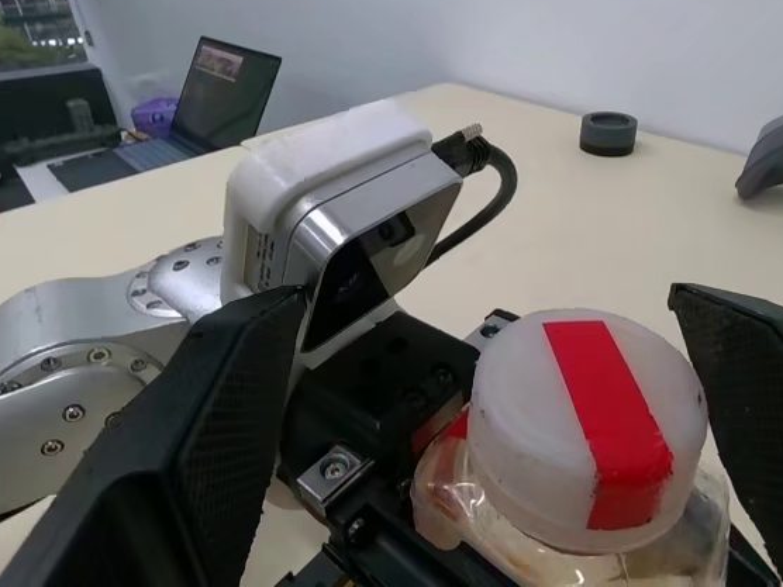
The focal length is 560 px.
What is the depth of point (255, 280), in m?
0.126
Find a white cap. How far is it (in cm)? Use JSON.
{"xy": [587, 424], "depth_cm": 7.5}
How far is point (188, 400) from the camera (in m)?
0.062
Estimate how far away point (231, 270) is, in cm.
13.5
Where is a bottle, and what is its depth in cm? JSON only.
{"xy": [569, 477], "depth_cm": 7.4}
